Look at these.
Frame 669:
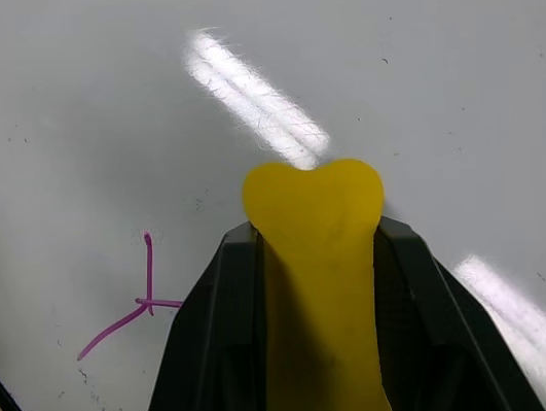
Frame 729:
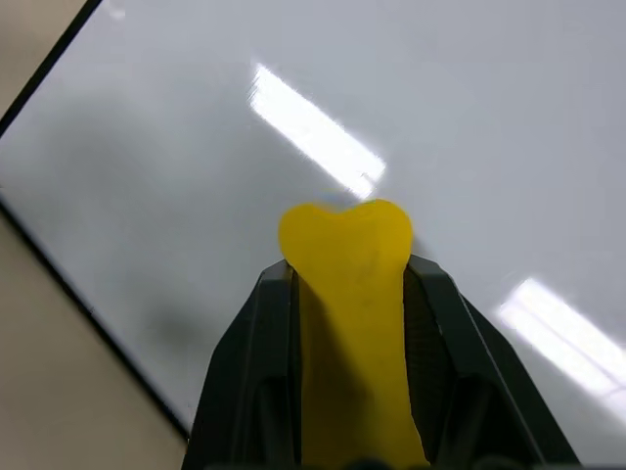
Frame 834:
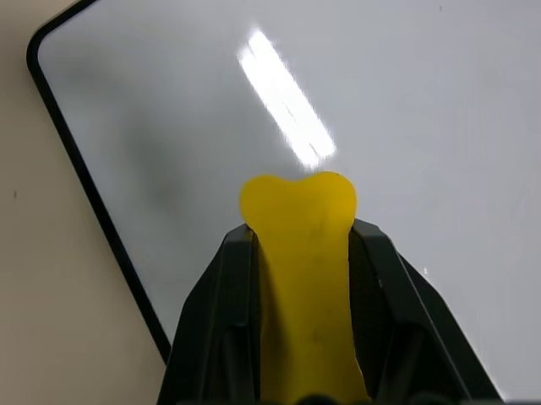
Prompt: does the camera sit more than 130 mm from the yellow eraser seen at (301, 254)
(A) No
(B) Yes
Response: (A) No

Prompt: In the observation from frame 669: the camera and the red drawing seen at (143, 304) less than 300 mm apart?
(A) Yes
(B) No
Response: (A) Yes

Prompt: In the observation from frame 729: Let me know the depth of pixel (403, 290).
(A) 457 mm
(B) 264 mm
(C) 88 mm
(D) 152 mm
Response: (C) 88 mm

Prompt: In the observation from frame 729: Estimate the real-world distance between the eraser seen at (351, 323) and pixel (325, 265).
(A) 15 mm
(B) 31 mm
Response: (A) 15 mm

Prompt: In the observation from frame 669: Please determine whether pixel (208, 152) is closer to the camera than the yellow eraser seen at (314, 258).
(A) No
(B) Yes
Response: (A) No

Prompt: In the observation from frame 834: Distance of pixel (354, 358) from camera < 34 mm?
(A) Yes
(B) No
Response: (B) No

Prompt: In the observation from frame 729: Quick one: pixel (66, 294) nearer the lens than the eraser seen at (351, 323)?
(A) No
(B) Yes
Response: (A) No

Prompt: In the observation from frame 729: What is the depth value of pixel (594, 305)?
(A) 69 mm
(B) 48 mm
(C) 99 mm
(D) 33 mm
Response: (C) 99 mm

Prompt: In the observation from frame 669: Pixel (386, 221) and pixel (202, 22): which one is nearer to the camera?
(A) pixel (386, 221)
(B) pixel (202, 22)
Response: (A) pixel (386, 221)

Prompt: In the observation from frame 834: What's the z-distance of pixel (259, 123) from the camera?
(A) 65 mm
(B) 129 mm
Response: (B) 129 mm

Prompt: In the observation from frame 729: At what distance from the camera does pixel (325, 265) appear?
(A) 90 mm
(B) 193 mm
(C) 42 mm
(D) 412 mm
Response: (A) 90 mm

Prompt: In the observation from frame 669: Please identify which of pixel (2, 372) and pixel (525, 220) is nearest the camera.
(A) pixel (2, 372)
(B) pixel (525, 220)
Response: (B) pixel (525, 220)

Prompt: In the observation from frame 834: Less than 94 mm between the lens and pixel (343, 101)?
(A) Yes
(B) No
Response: (B) No

